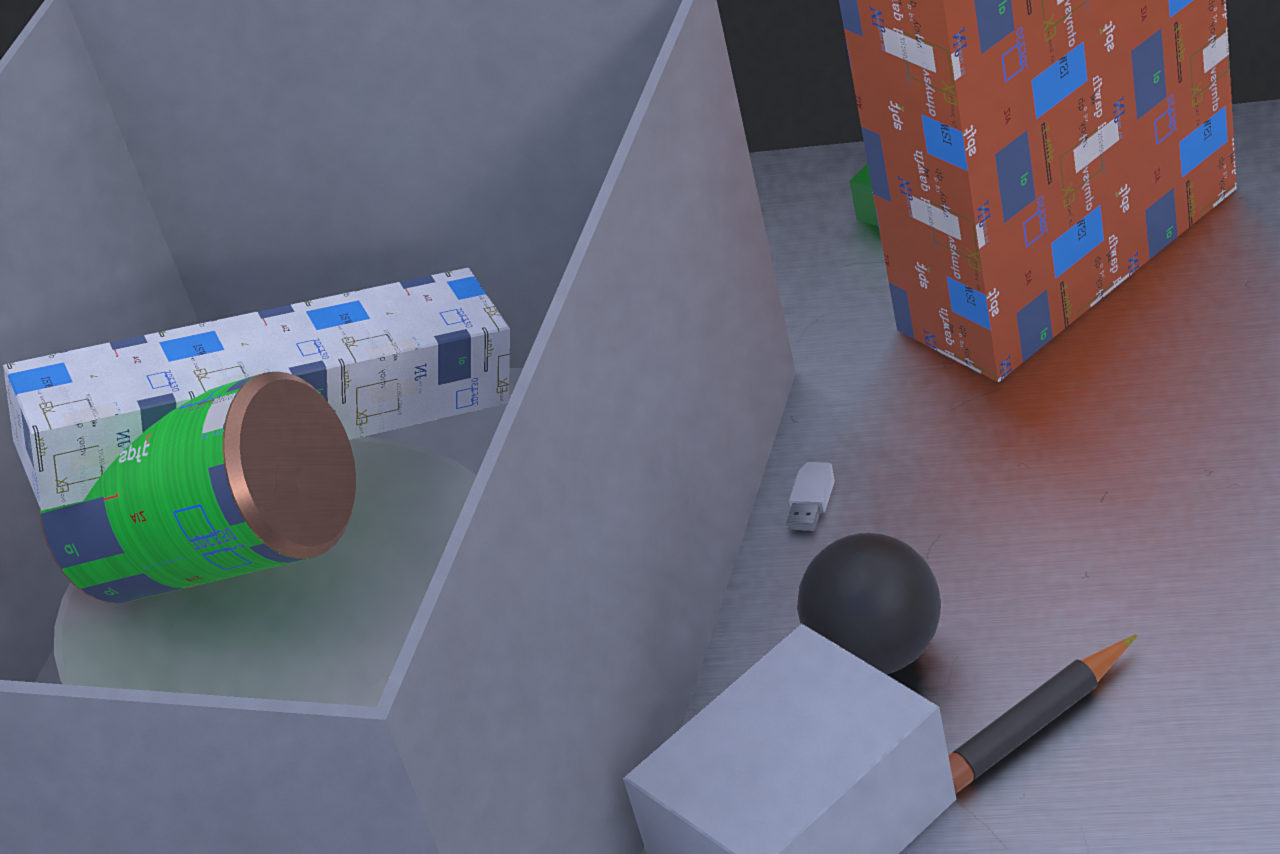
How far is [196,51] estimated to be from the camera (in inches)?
44.15

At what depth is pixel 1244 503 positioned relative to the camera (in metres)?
1.050

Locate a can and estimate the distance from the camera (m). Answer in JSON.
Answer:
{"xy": [211, 494], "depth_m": 0.963}

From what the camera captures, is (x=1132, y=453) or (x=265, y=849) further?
(x=1132, y=453)

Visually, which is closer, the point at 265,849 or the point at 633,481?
the point at 265,849

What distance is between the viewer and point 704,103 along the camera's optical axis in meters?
1.025

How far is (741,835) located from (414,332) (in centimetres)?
25.6

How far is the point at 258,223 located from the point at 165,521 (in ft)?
0.802

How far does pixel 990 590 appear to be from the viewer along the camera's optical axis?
1043 millimetres

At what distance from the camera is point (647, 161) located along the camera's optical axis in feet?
3.149

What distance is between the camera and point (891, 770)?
36.43 inches

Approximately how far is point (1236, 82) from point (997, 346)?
596 millimetres

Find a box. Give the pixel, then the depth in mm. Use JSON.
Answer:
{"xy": [321, 343], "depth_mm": 1022}

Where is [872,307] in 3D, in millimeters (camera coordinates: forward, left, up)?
(1191, -109, 56)

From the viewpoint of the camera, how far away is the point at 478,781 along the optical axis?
819mm

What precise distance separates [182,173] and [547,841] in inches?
16.99

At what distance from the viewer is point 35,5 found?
66.93 inches

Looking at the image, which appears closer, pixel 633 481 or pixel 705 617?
pixel 633 481

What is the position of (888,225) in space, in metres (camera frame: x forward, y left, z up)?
(1.128, -0.110, 0.089)
